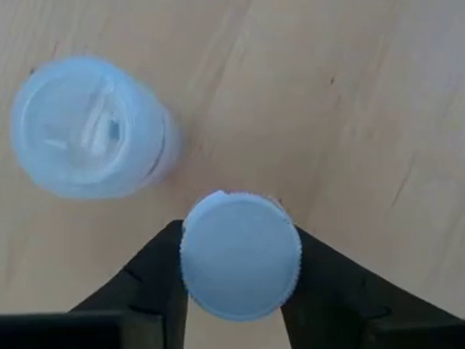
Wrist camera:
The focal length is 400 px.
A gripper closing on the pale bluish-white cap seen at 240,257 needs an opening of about 1.0 in.
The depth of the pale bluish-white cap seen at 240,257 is 3.4 in.
